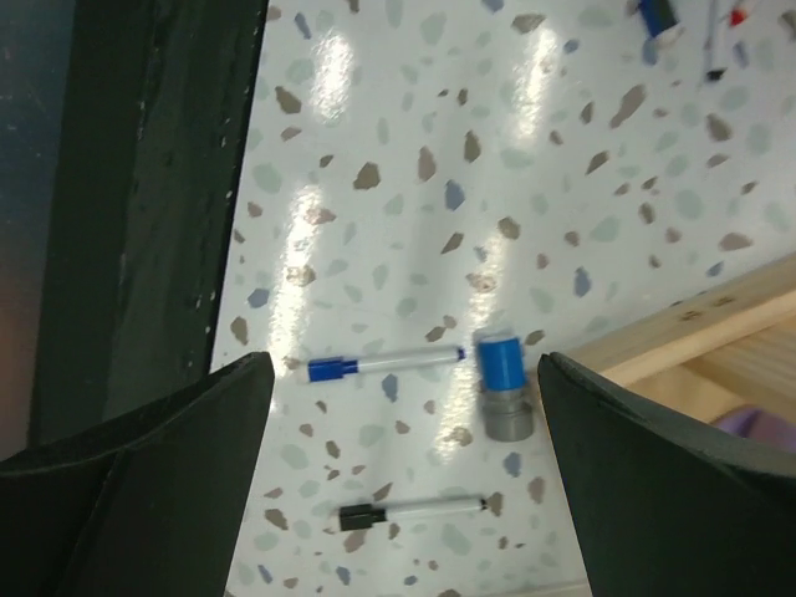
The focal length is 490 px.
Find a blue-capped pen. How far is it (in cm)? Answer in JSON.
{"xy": [379, 363], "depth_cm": 32.8}
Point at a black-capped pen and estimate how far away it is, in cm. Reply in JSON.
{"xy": [411, 510], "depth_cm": 34.6}
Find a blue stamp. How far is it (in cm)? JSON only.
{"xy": [500, 387], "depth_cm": 30.9}
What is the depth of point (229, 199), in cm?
31.6
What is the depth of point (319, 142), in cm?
31.2
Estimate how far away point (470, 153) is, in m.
0.313
